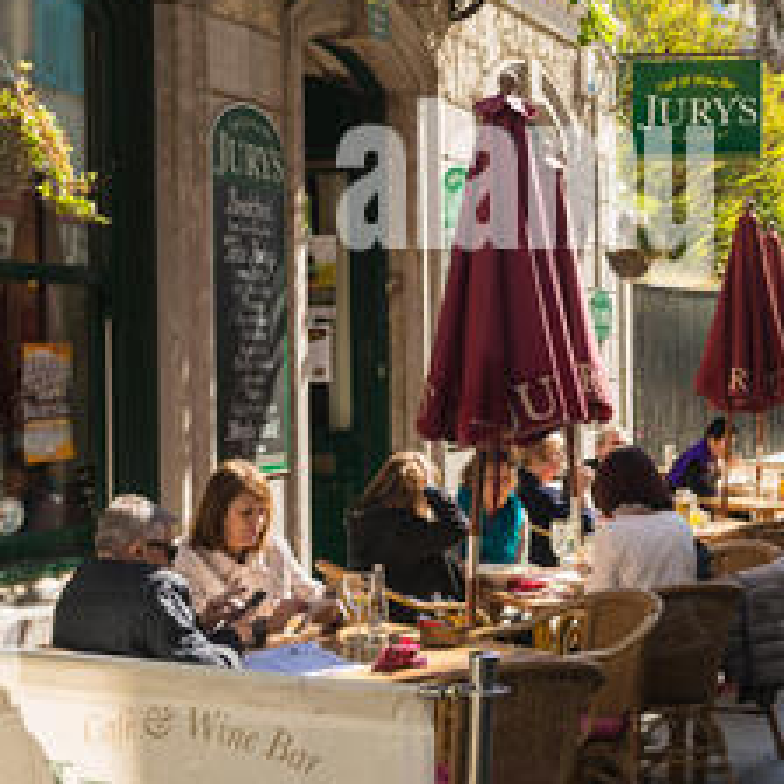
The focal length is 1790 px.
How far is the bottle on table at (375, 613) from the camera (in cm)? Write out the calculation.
Edges: (375, 564), (377, 660)
Physical size ≈ 33.7 cm
Size in pixels = √((377 - 375)² + (660 - 564)²) = 96 px
Distance from the camera = focal length × physical size / size in pixels = 1790 × 33.7 / 96 = 628.4 cm
